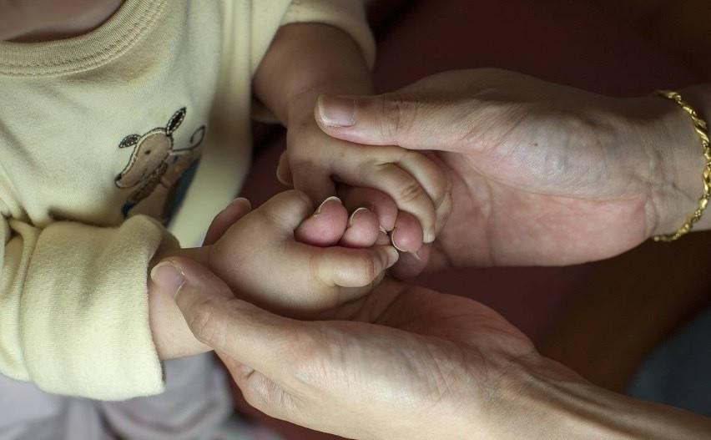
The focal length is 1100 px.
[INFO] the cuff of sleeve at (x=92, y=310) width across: 7.0 cm
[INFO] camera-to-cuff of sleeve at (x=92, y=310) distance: 45.2 cm
